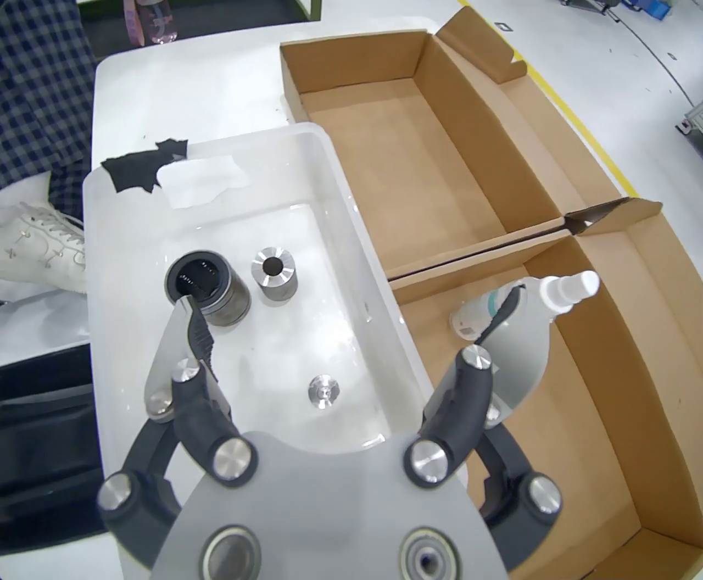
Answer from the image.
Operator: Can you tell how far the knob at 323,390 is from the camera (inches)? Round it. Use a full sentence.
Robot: From where the picture was taken, the knob at 323,390 is about 8in away.
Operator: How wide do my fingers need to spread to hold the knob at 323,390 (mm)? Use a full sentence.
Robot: In reality, the knob at 323,390 is 24mm wide.
